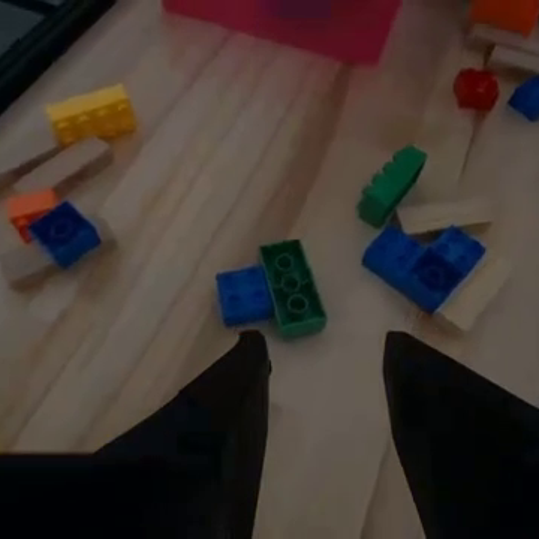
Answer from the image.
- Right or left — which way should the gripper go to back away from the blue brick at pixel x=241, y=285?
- right
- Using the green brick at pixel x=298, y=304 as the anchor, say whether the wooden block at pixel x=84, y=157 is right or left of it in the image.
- left
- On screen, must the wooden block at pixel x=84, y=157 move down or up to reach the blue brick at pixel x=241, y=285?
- down
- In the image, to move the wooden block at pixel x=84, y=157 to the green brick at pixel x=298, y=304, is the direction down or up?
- down
